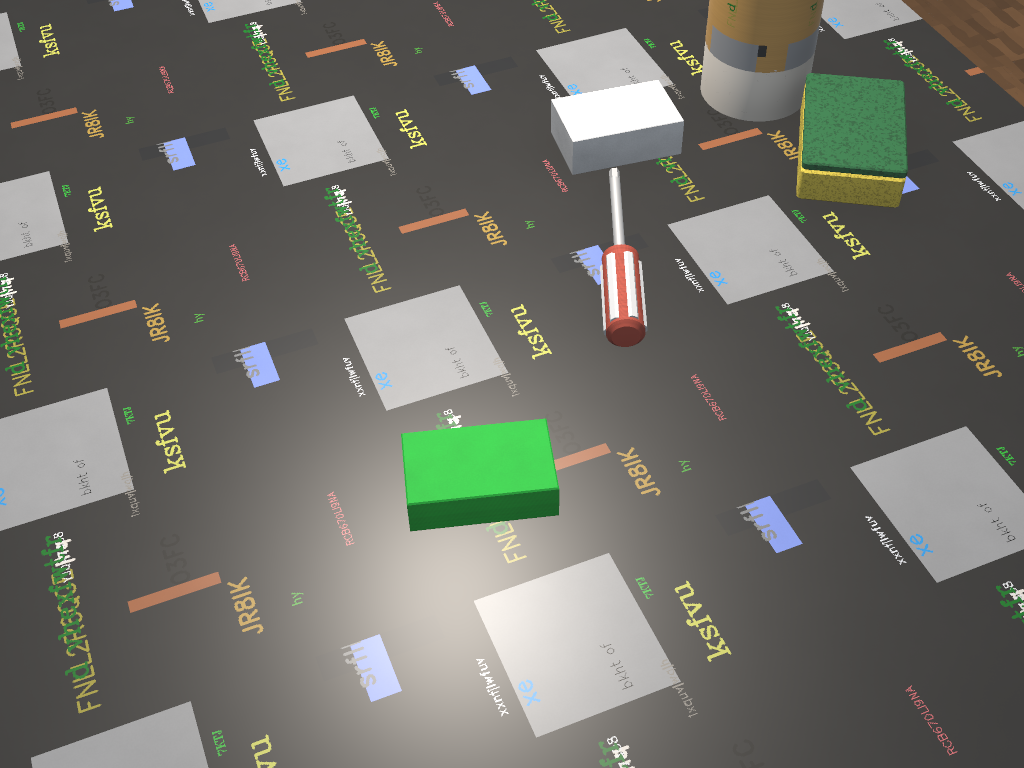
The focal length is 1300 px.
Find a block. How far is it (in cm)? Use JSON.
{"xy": [616, 126], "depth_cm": 86.4}
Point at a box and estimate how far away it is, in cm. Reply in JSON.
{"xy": [479, 474], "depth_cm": 67.3}
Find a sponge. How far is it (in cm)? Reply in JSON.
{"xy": [852, 140], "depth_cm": 84.5}
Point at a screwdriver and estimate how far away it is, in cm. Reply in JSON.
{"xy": [622, 281], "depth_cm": 76.9}
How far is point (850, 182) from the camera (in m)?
0.835
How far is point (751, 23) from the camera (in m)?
0.857
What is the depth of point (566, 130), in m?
0.864
